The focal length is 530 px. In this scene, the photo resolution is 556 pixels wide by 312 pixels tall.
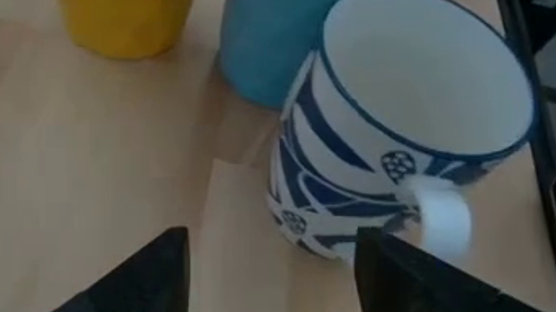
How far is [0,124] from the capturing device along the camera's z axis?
0.830ft

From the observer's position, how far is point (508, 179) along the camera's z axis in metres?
0.33

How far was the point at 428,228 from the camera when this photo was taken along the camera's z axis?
17.1 cm

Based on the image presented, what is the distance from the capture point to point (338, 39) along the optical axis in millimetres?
204

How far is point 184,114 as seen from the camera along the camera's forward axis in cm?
28.9

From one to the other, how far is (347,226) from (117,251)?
104 millimetres

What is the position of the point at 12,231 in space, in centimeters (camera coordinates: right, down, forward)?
(-11.9, 3.4, 22.5)

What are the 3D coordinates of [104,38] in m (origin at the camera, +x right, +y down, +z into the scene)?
(-0.094, -0.064, 0.279)

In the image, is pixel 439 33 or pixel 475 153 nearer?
pixel 475 153

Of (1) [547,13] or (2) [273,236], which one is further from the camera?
(1) [547,13]

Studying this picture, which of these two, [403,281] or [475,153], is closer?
[403,281]

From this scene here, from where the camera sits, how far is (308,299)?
250mm

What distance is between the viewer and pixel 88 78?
284 mm

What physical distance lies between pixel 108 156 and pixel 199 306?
3.49 inches

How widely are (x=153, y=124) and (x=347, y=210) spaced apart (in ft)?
0.40

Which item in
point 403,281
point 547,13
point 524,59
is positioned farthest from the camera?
point 547,13

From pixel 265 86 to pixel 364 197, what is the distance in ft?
0.37

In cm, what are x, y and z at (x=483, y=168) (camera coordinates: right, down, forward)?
(6.8, 0.4, 18.1)

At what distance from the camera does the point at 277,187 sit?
242 millimetres

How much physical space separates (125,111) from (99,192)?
5.2 centimetres

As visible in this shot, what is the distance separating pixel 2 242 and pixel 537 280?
272 mm

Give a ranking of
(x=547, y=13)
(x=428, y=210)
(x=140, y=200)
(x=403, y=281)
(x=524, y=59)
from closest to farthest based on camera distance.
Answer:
1. (x=403, y=281)
2. (x=428, y=210)
3. (x=140, y=200)
4. (x=524, y=59)
5. (x=547, y=13)

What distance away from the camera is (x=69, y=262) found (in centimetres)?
22.6
